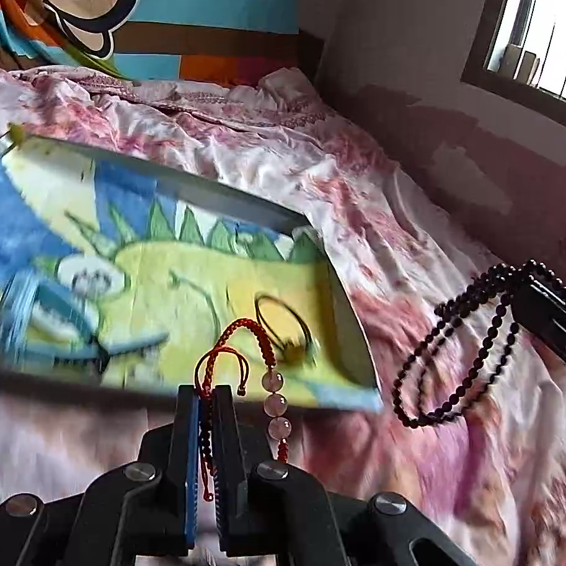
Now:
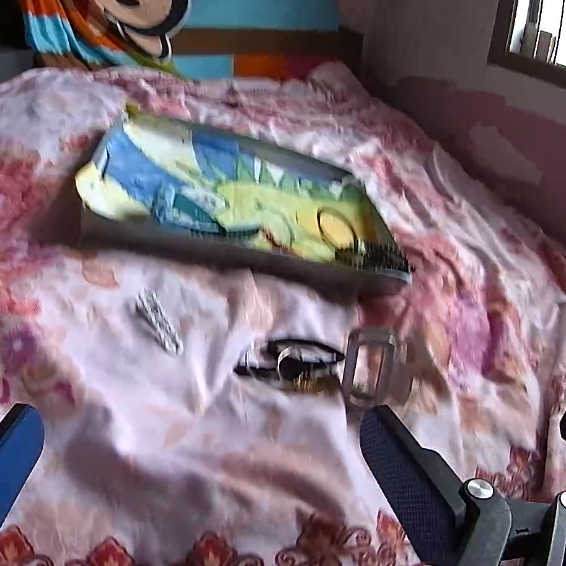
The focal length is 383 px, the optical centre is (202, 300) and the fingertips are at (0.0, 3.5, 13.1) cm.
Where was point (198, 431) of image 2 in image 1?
out of view
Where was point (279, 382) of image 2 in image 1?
out of view
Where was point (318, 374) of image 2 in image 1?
out of view
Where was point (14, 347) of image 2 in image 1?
out of view
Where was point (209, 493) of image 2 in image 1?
out of view
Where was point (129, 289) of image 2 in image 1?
out of view
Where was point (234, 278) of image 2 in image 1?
[121, 429]
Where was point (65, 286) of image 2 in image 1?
out of view
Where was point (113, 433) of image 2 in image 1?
out of view
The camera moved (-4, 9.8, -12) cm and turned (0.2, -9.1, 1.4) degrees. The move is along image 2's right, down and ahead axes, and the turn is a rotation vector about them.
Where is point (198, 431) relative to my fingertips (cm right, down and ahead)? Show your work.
Same point in image 1: out of view, so can't triangulate
Depth by eye ≈ 21.9 cm
Right of the camera ≈ -0.3 cm
Down from the camera ≈ 7.8 cm
Offset = (right, down, depth) - fingertips = (-0.3, 7.8, 21.9) - (0.0, 3.5, 13.1) = (-0.3, 4.3, 8.8) cm
Between the fingers? no
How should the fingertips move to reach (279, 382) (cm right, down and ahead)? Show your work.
Same point in image 1: out of view, so can't triangulate
Depth by eye ≈ 26.7 cm
Right of the camera ≈ 5.5 cm
Down from the camera ≈ 5.9 cm
Offset = (right, down, depth) - fingertips = (5.5, 5.9, 26.7) - (0.0, 3.5, 13.1) = (5.5, 2.4, 13.6) cm
Between the fingers? no
